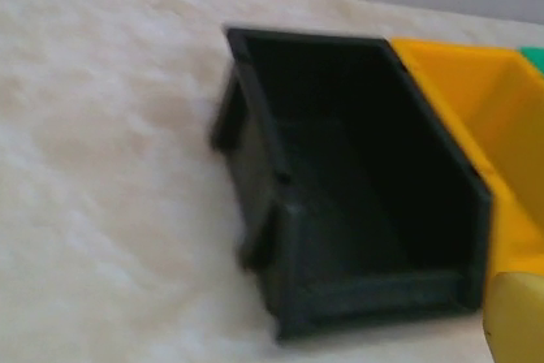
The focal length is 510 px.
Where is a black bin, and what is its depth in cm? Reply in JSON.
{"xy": [363, 202], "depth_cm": 34.5}
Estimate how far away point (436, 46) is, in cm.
37.0
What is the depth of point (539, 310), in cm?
7.9
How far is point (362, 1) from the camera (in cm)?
57.0
